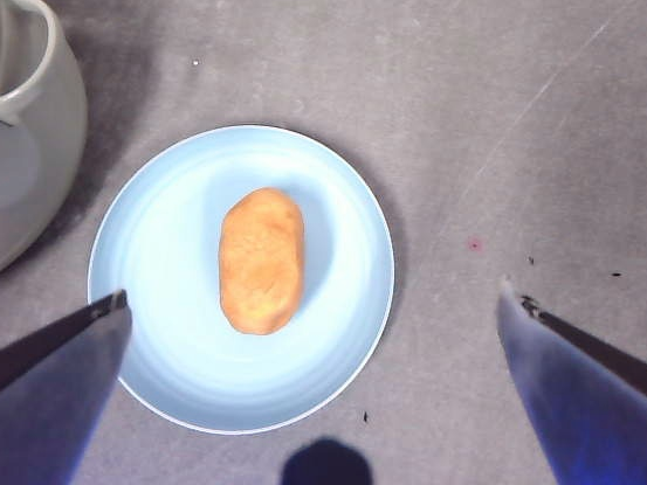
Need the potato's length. 8.9 centimetres
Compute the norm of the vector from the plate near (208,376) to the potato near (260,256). 9.4 centimetres
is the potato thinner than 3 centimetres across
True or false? false
